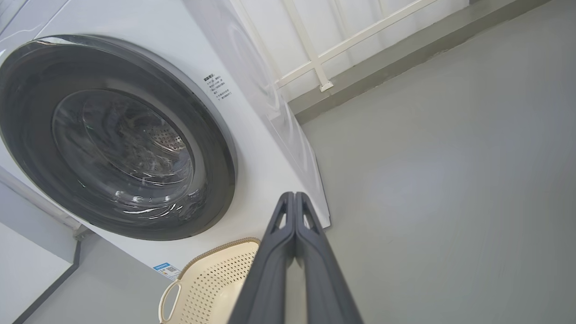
As the crow flies, the white railing at (316, 59) to point (71, 203) is 110.6 cm.
From the lens, the white railing at (316, 59) is about 115.9 cm away.
The range from the camera to point (57, 213) is 149.1 cm.
